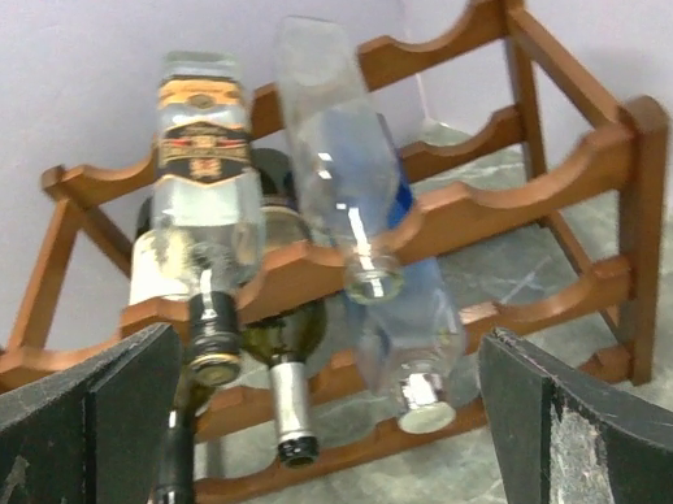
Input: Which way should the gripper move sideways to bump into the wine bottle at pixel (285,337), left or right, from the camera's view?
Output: Left
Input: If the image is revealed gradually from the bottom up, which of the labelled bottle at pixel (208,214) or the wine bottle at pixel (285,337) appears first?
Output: The wine bottle
